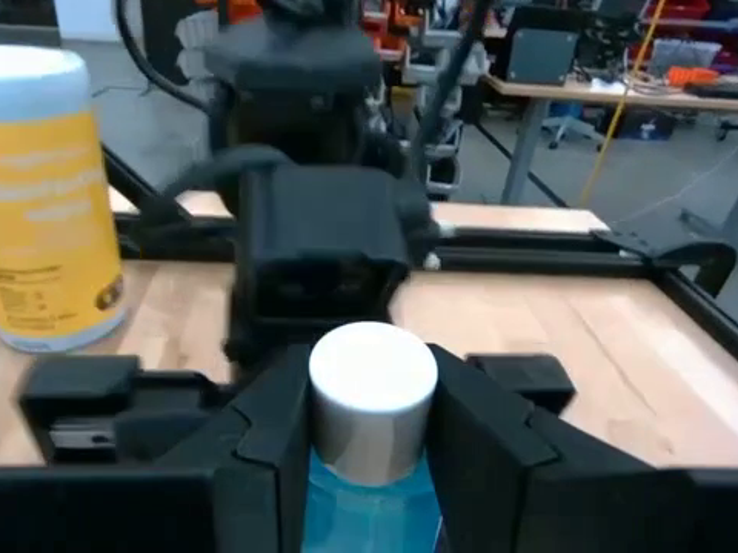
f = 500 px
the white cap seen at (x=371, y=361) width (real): 1.9 centimeters
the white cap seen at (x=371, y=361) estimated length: 2.8 centimeters
